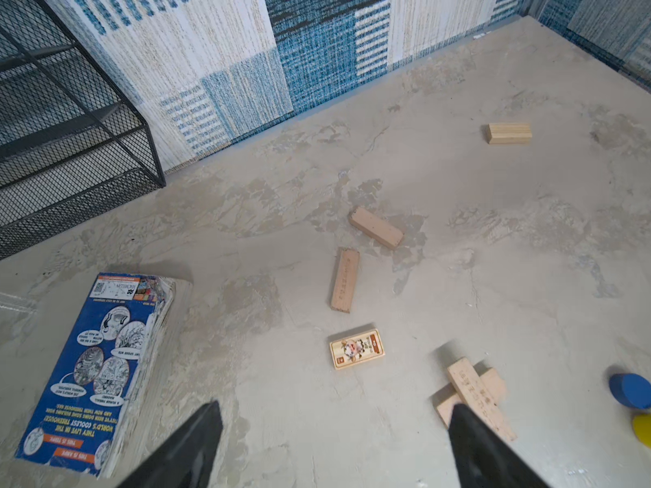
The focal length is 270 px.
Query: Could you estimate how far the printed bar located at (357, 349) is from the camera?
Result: 0.319 m
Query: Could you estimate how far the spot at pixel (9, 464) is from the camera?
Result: 0.332 m
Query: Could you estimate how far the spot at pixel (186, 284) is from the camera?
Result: 0.378 m
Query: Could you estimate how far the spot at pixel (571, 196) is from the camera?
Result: 0.376 m
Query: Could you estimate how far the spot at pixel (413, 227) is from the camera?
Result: 0.386 m
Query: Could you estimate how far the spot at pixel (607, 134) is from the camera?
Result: 0.409 m
